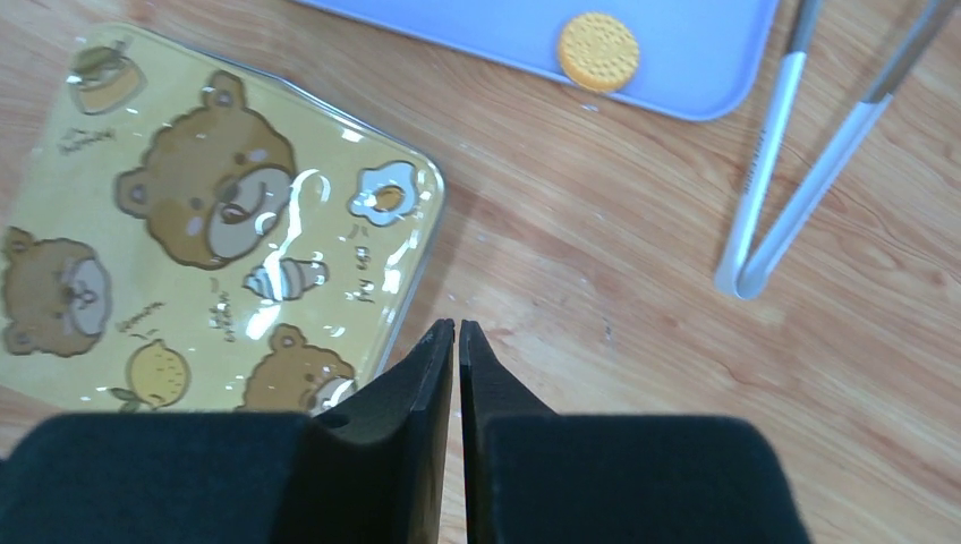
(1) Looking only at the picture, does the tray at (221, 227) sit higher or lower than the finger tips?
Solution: higher
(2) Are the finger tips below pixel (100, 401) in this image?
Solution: no
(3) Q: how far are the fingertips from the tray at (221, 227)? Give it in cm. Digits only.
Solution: 14.3
